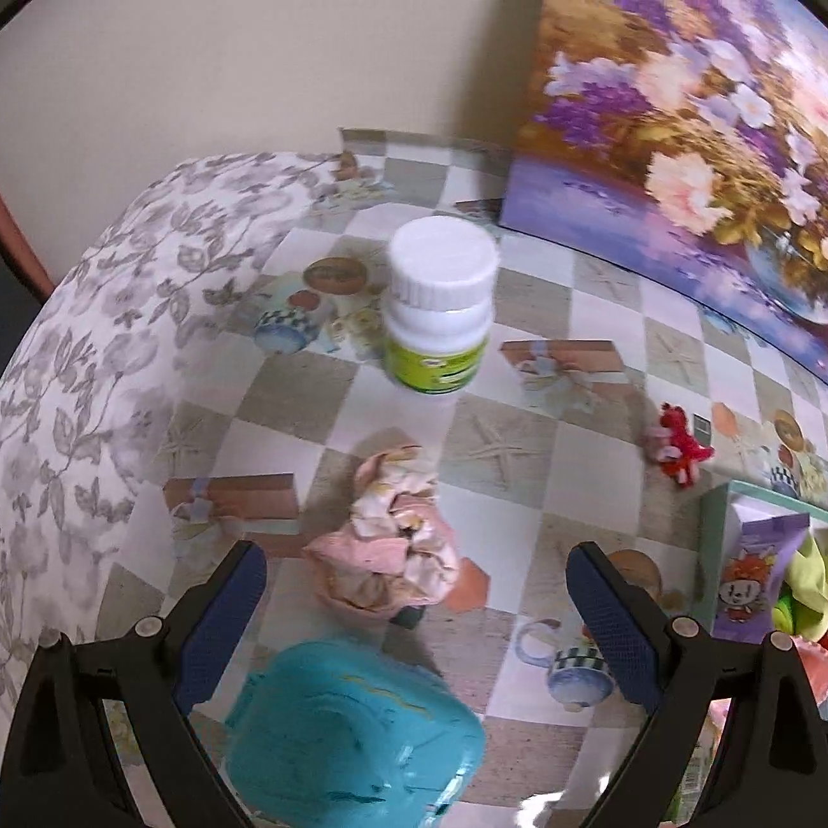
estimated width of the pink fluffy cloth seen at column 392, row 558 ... 2.8 inches.
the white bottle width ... 2.1 inches.
